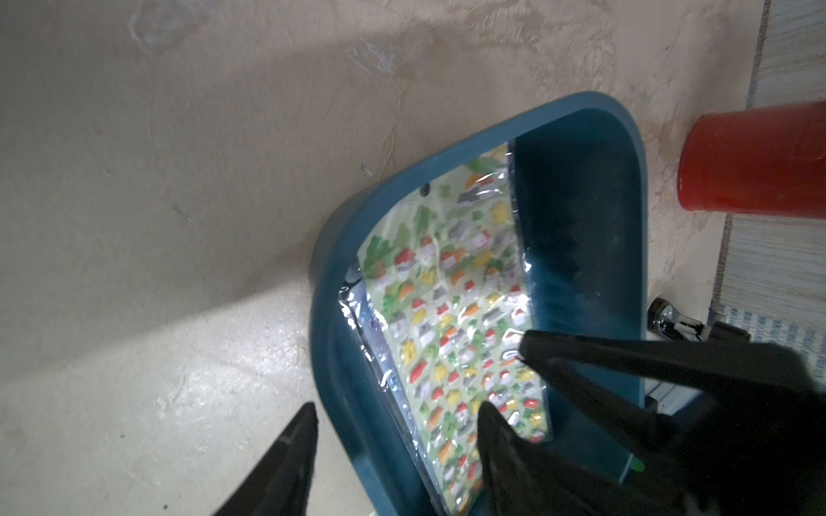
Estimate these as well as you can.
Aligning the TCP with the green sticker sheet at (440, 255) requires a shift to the right.
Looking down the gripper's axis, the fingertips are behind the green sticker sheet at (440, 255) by 7.9 centimeters.
